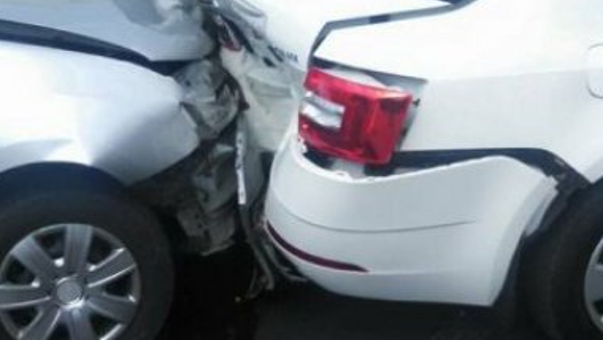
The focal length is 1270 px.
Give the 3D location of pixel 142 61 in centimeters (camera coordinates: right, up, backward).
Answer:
(-50, 34, -397)

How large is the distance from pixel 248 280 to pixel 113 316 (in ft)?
2.89

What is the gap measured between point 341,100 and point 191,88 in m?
0.73

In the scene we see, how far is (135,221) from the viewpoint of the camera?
3.87 metres

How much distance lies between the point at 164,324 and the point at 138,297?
1.21 feet

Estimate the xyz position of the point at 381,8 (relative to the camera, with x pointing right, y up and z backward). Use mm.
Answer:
(240, 482, -3793)

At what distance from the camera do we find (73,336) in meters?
3.93

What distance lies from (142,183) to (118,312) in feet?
1.33

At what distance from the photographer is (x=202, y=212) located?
13.6 ft

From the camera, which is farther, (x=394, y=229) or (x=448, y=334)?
(x=448, y=334)

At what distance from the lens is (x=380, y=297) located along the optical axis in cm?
377

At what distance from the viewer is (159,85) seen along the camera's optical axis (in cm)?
390

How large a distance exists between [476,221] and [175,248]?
1.14 m

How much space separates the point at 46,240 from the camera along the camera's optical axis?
12.6ft

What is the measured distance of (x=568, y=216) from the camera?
3.76m

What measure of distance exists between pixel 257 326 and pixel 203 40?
1.00 m

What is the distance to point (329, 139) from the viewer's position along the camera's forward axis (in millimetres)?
3600

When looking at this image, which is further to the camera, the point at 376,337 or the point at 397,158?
the point at 376,337

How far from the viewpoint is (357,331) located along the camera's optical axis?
4.37 metres

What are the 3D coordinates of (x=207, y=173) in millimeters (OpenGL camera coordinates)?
(-306, -13, -4120)

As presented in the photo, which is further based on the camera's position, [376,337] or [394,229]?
[376,337]
